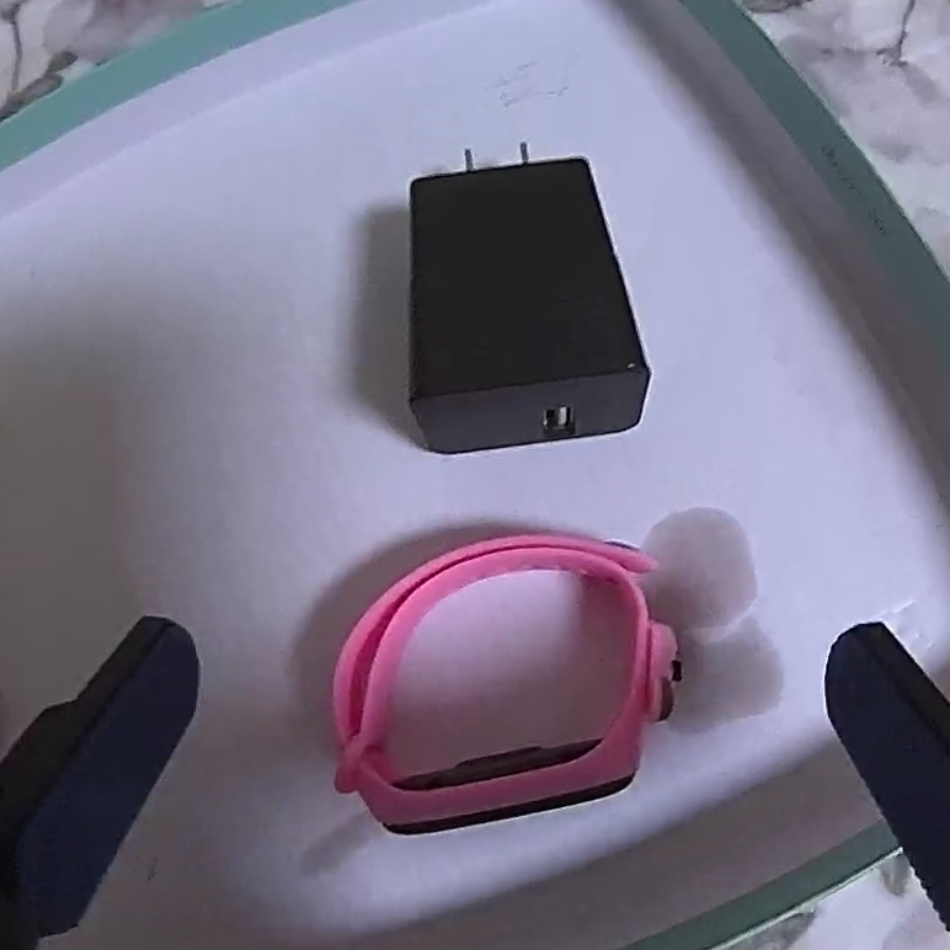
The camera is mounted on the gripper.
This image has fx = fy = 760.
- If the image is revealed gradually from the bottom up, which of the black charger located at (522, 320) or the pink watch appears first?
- the pink watch
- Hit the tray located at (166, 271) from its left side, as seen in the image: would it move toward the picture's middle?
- yes
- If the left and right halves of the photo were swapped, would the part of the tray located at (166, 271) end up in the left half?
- no
